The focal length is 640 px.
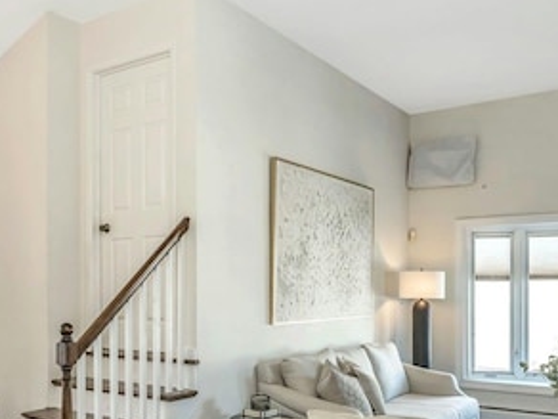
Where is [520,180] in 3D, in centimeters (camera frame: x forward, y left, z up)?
(638, -232, 26)

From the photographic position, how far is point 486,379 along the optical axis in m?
6.39

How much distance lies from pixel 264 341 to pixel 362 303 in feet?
5.41

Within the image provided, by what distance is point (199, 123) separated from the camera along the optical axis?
4041 millimetres

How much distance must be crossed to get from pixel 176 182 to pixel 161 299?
0.76 meters

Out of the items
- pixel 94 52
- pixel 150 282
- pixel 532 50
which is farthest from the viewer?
pixel 532 50

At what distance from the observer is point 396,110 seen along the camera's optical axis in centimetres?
677

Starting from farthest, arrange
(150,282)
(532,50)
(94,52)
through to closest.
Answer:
(532,50)
(94,52)
(150,282)

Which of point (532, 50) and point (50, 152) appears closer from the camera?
point (50, 152)

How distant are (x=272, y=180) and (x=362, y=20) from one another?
1.30m

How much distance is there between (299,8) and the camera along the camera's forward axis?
4.50 m

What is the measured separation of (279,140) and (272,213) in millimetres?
567

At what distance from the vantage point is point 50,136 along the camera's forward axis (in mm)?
4307

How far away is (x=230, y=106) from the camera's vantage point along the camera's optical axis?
4.31 metres

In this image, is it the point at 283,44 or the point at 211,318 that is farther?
the point at 283,44

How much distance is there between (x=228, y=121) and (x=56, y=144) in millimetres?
1200

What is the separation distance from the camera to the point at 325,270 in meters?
5.31

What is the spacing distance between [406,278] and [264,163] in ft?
7.91

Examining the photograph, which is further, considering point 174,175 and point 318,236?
point 318,236

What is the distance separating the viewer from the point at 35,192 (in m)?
4.30

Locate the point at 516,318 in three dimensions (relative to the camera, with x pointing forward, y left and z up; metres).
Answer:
(6.37, -2.33, -1.09)

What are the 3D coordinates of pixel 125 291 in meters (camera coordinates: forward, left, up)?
(3.37, 0.84, -0.45)

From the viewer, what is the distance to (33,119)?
4.39m
